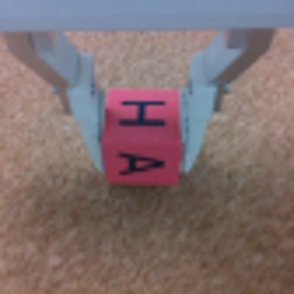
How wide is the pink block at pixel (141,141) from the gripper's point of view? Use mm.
Around 35 mm across.
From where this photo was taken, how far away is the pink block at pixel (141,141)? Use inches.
The camera is 6.5 in from the pink block at pixel (141,141).
